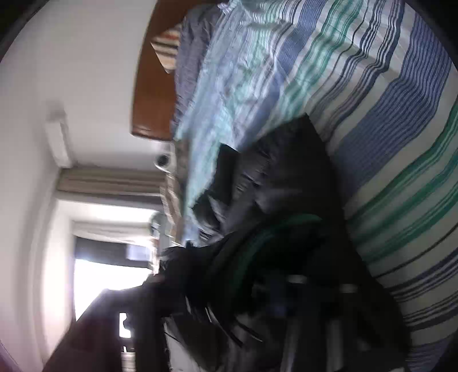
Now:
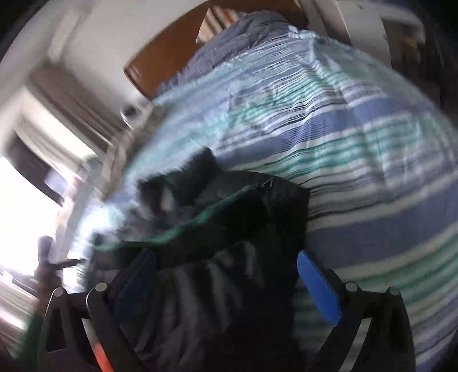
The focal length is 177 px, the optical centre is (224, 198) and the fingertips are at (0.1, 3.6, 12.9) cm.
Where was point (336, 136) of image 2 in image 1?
[302, 55]
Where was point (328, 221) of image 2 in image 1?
[344, 129]
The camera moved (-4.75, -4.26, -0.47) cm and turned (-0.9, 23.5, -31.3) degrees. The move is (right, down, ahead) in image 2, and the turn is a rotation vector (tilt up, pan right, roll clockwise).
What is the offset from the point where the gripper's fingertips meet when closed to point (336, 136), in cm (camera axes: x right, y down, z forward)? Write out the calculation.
Match in image 1: (302, 55)
Lens distortion: too large to triangulate
Depth by eye ~ 22.0 cm
Right of the camera ~ 17.1 cm
Down from the camera ~ -9.5 cm
Offset = (right, down, depth) - fingertips = (17.1, -9.5, 22.0) - (0.1, 3.6, 12.9) = (17.0, -13.1, 9.1) cm
Between the fingers? no
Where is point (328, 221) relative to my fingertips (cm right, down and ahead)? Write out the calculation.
Match in image 1: (344, 129)
Lens distortion: too large to triangulate
Depth by eye ~ 18.0 cm
Right of the camera ~ 12.2 cm
Down from the camera ~ 2.8 cm
Offset = (right, down, depth) - fingertips = (12.2, 2.8, 18.0) - (0.1, 3.6, 12.9) = (12.1, -0.8, 5.1) cm
Between the fingers? no
